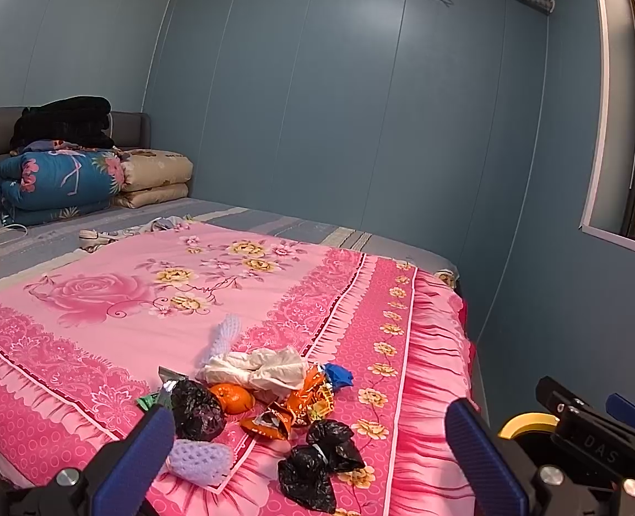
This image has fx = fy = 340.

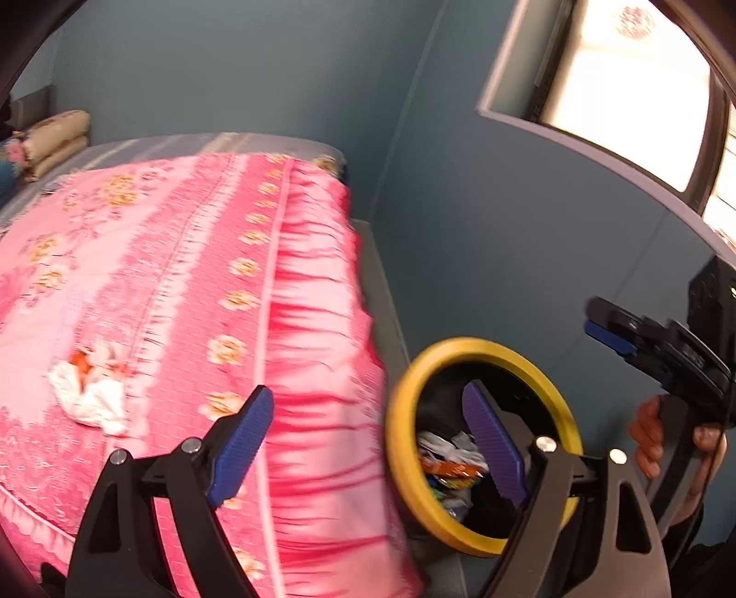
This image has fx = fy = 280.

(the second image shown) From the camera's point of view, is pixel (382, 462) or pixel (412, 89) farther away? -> pixel (412, 89)
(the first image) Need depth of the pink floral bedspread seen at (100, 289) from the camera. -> 2.4 ft
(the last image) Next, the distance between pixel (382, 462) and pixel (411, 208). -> 3.6 ft
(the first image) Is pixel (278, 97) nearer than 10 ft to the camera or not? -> yes
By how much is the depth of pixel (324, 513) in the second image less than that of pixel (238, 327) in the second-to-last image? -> 1.3 ft
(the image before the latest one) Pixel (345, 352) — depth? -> 2.1 ft
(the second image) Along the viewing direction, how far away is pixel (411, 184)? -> 3.9 ft
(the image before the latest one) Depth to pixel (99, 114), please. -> 4.6 ft
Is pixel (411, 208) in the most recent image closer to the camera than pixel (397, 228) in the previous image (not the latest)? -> yes
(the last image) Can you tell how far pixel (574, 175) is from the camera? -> 1.3 ft
